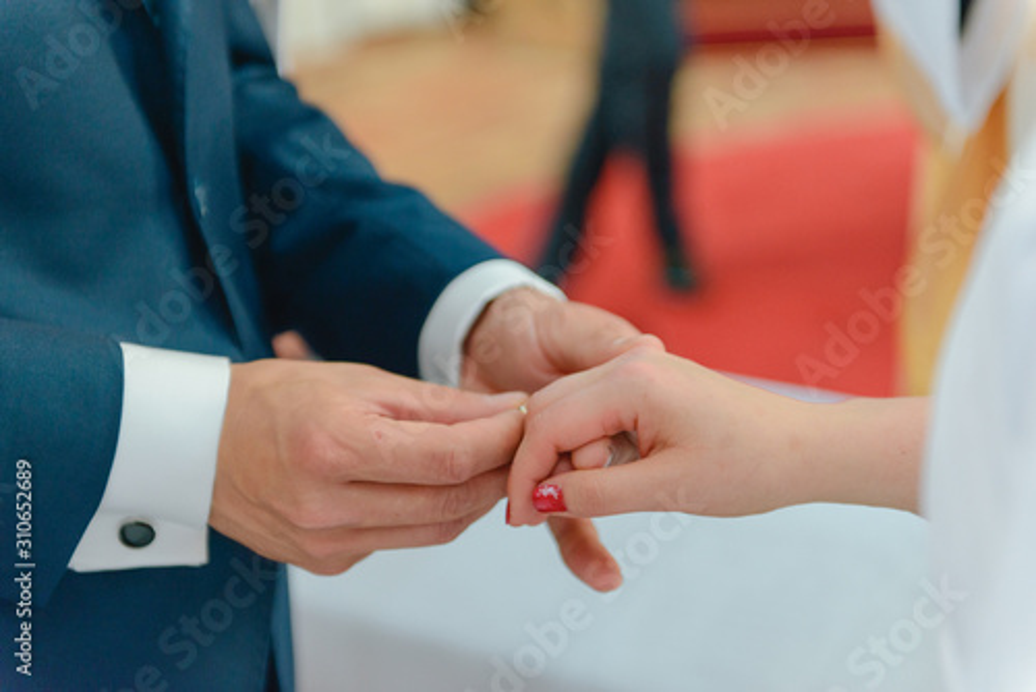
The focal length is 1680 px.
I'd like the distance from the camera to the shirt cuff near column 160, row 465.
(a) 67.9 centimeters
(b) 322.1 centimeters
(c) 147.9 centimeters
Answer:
a
